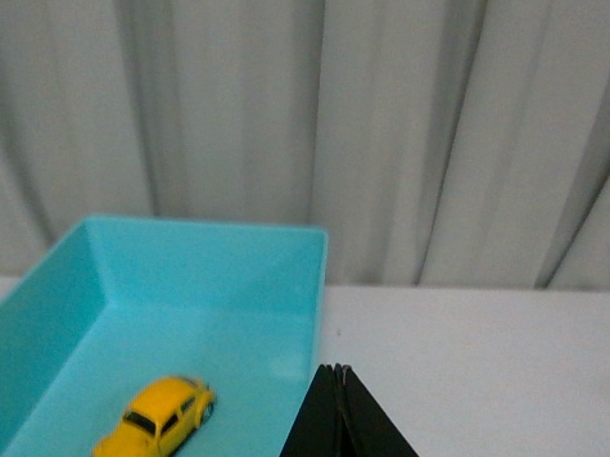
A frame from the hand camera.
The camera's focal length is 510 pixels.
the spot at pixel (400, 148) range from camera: 499 mm.
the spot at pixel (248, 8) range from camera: 433 mm.
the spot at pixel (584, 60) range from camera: 447 mm.
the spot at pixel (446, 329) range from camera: 527 mm.
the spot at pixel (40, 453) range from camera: 366 mm.
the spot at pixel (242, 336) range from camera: 495 mm.
